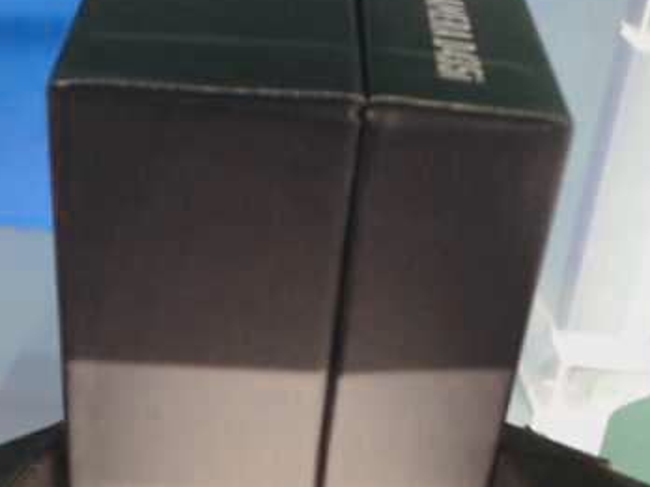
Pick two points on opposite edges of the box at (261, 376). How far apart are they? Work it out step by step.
True size ≈ 4.8 cm
Endpoints: (64, 376), (512, 376)
Apparent size = 512 − 64 = 448 px
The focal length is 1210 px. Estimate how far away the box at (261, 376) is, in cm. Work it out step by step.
Depth = focal length × true size ÷ apparent size = 1210 × 4.8 ÷ 448 = 13.0 cm
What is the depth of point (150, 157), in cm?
11.0
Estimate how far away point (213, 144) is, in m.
0.109
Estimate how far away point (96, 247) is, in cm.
11.6
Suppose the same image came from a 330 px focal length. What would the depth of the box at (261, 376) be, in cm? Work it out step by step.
Depth = focal length × true size ÷ apparent size = 330 × 4.8 ÷ 448 = 3.5 cm
